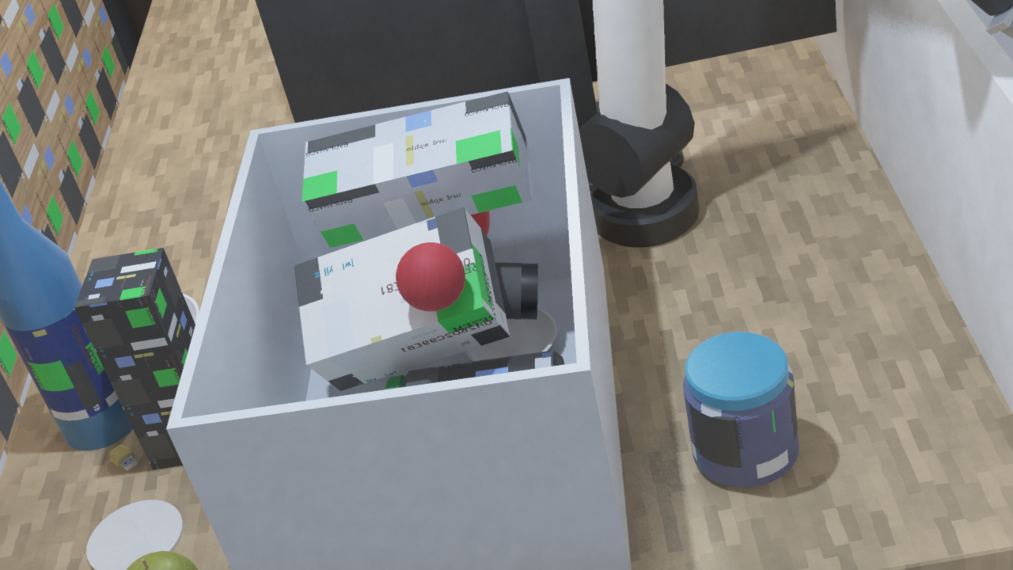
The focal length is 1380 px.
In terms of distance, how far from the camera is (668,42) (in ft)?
4.871

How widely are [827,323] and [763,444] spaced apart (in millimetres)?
215

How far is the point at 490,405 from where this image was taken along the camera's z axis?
954mm

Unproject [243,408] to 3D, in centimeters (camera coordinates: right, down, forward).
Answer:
(-21.2, 10.0, 111.5)

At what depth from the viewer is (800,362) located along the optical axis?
4.014ft

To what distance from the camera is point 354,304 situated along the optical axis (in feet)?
3.849

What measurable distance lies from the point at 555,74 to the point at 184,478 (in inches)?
22.42

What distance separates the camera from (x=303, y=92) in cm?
148.5

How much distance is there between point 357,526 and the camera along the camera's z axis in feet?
3.374

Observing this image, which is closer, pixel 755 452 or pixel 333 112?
pixel 755 452

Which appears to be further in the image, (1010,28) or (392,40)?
(392,40)

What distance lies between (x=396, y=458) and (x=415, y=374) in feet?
0.678

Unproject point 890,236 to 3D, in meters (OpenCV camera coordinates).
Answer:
(0.372, -0.047, 1.339)

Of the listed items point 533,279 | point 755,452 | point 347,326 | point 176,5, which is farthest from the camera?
point 176,5

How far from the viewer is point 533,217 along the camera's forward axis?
133.3 cm

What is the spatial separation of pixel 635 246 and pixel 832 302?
0.701 feet

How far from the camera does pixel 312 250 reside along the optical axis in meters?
1.358

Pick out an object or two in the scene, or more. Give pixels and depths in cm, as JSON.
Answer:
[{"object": "box", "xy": [417, 169], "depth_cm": 117.6}]
